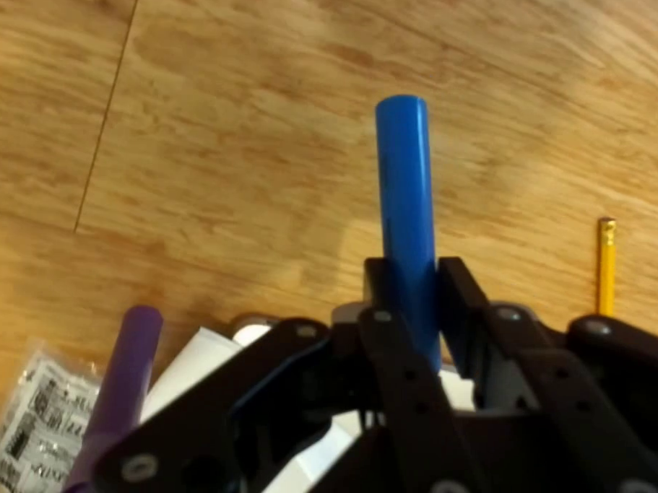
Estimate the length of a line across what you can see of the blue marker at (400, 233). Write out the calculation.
Actual size: about 1.6 cm
Endpoints: (383, 235), (433, 232)
Apparent size = sqrt((433 - 383)^2 + (235 - 232)^2) = 50 px
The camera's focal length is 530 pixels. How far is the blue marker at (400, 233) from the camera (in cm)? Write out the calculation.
Depth = focal length * actual size / apparent size = 530 * 1.6 / 50 = 17.0 cm
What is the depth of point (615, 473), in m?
0.07
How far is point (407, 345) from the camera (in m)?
0.11
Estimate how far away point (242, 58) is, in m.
0.23
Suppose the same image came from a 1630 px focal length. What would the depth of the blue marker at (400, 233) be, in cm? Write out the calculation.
Depth = focal length * actual size / apparent size = 1630 * 1.6 / 50 = 52.2 cm
